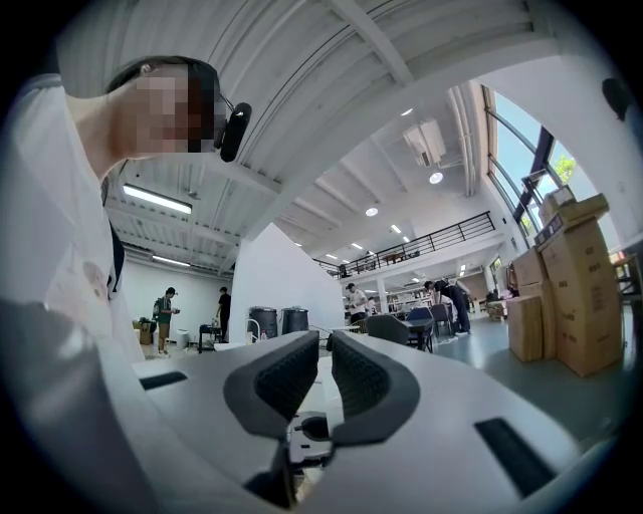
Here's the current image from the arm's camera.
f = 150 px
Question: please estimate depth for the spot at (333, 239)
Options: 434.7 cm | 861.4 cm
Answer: 861.4 cm

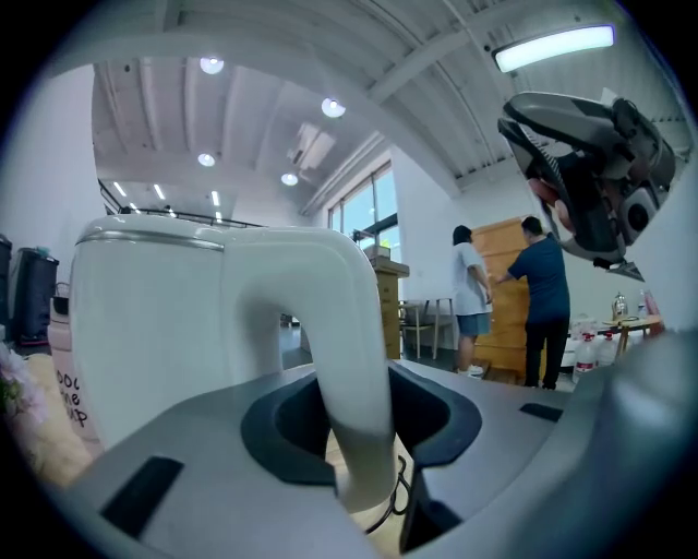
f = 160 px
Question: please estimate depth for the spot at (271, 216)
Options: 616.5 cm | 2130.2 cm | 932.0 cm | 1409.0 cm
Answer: 616.5 cm

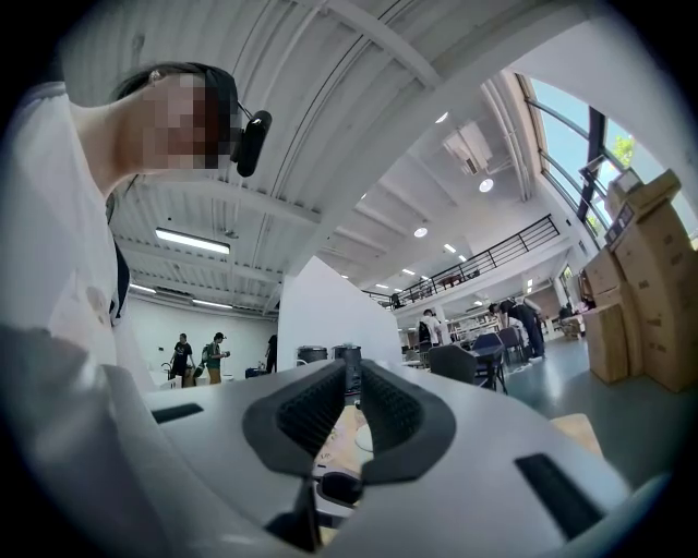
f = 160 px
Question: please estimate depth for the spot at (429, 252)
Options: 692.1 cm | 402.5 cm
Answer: 692.1 cm

